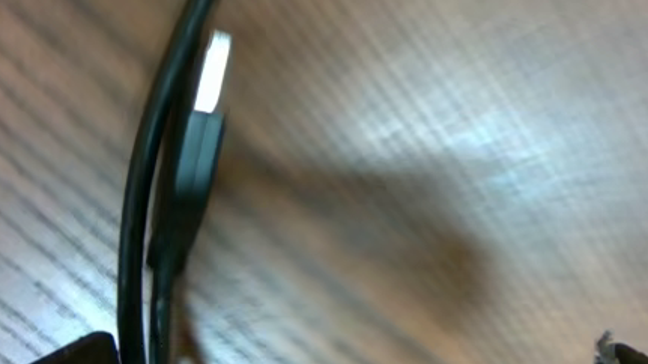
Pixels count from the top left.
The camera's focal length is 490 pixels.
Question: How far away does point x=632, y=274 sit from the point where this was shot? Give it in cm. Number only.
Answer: 12.3

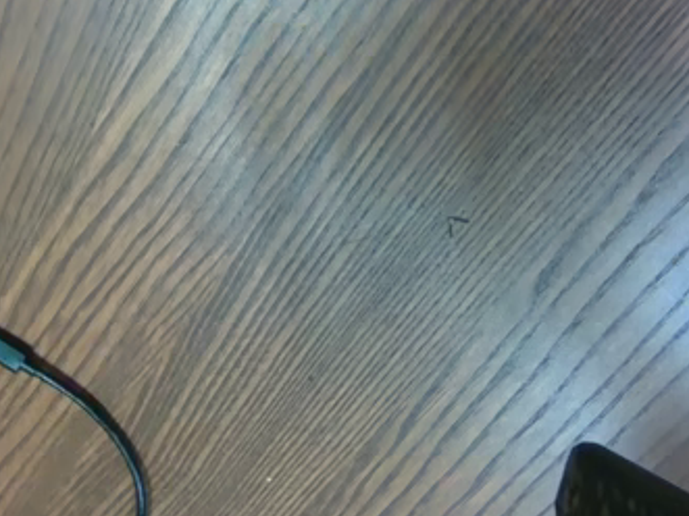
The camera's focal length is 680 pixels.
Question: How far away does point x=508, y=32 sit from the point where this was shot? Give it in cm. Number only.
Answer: 23.0

